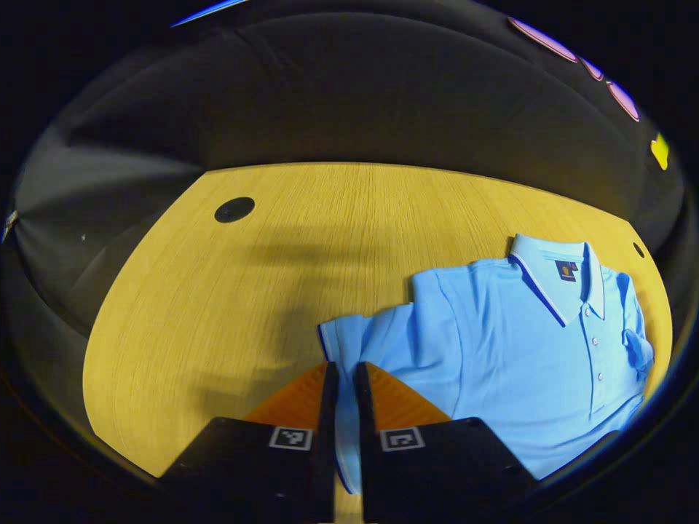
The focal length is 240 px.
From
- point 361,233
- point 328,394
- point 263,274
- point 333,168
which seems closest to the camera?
point 328,394

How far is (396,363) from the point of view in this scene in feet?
0.474

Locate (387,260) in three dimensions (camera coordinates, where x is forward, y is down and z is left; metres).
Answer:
(0.207, -0.002, -0.034)

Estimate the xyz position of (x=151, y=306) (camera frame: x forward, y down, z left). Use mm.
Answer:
(163, 48, 194)

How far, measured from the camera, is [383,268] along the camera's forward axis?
20.0 cm

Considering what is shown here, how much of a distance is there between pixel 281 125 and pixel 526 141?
0.356 m

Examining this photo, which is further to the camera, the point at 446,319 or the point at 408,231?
the point at 408,231

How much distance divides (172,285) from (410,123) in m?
0.351

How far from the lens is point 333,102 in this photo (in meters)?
0.222

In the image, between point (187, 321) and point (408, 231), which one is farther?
point (408, 231)

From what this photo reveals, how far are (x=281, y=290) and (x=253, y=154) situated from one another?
0.278 meters

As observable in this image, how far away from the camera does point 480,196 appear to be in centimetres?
28.3

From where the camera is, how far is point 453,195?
0.281 m

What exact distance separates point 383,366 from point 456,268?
11.9 centimetres

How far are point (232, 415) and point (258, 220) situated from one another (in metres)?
0.223

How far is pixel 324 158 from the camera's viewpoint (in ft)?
1.087

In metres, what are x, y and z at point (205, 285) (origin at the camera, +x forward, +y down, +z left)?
(0.184, 0.024, 0.132)

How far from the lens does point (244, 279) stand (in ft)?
0.627

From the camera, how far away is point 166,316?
157 millimetres

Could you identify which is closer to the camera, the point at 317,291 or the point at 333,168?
the point at 317,291

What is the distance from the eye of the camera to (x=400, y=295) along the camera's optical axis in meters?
0.182

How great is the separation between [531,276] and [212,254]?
0.327 meters

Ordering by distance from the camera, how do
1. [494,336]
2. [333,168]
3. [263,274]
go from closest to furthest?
[494,336], [263,274], [333,168]
